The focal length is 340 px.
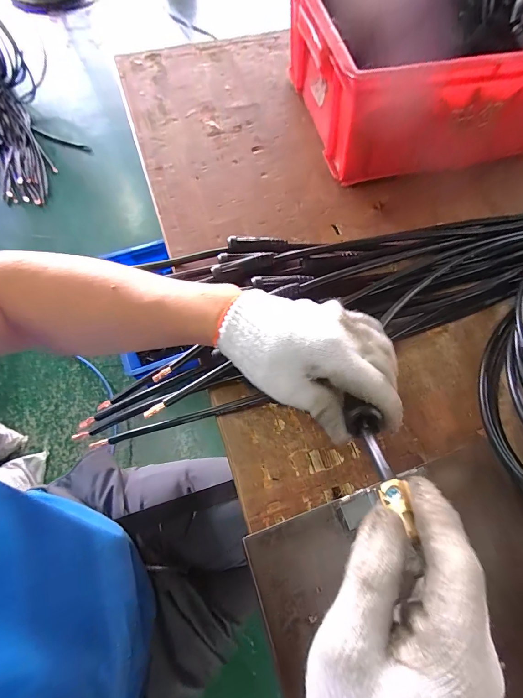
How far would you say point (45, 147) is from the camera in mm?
1936

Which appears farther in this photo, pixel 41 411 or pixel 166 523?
pixel 41 411

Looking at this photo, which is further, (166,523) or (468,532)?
(166,523)

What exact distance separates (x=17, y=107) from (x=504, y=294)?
2376 mm

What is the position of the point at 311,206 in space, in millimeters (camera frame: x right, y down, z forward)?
(83, -203, 538)

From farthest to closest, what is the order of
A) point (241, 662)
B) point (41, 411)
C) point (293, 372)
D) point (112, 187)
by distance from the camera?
point (112, 187) → point (41, 411) → point (241, 662) → point (293, 372)

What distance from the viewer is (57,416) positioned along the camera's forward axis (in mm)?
1253

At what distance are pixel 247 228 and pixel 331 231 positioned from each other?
0.121m

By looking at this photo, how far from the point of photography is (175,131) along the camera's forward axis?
2.076 ft

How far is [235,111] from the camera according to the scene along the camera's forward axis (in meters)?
0.646

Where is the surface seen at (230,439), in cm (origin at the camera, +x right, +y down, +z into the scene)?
(-3.1, 10.9, 38.5)

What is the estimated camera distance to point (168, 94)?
0.667 metres

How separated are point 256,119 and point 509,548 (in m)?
0.716

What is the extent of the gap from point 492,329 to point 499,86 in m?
0.319

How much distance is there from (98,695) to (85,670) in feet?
0.095

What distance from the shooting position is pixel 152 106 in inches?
26.07

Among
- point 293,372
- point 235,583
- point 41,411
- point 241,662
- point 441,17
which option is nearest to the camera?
point 293,372

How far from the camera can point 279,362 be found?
0.255 m

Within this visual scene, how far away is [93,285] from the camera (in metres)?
0.326

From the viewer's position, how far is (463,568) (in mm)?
130

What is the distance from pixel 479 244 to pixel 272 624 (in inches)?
20.77

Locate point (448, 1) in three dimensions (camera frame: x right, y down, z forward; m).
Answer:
(0.294, -0.516, 0.564)

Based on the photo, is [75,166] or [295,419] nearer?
[295,419]
